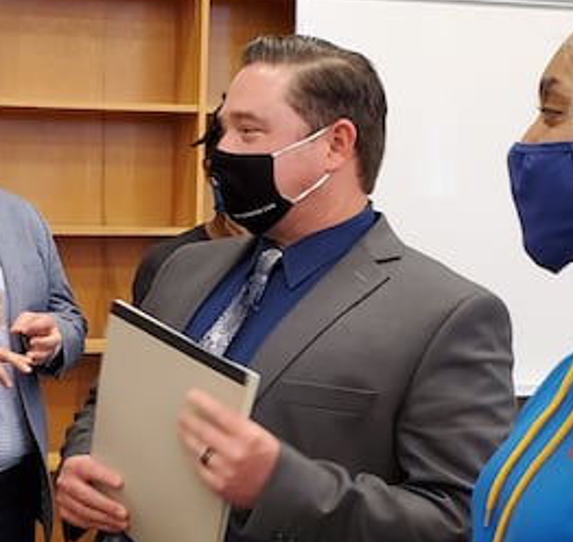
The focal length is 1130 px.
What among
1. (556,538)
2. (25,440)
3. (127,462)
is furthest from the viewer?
(25,440)

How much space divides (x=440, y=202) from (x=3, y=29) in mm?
1637

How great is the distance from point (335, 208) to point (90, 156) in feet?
7.45

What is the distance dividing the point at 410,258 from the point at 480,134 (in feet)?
7.88

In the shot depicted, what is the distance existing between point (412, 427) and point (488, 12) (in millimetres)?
2772

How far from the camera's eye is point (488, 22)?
13.4 feet

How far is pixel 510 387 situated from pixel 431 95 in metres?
2.46

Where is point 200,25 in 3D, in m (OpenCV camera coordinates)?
(-0.29, -0.82, 3.78)

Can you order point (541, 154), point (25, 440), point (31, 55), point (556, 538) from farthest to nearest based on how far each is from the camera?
1. point (31, 55)
2. point (25, 440)
3. point (541, 154)
4. point (556, 538)

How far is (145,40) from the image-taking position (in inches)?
157

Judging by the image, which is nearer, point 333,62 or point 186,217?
point 333,62

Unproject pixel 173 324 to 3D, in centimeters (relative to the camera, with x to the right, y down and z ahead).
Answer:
(-19, 9, 195)

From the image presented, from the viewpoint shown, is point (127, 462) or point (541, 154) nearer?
point (541, 154)

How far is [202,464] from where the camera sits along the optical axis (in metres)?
1.44

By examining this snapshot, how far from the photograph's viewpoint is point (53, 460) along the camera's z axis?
143 inches

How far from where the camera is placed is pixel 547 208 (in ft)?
3.86

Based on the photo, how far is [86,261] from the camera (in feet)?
13.0

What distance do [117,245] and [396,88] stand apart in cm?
114

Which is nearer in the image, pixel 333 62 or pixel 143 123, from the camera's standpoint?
pixel 333 62

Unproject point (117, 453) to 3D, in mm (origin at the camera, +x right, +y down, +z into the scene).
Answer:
(-252, 272, 1675)

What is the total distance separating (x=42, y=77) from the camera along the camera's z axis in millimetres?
3899

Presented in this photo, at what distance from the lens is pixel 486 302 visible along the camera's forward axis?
1687 mm

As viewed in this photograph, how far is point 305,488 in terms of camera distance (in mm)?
1463
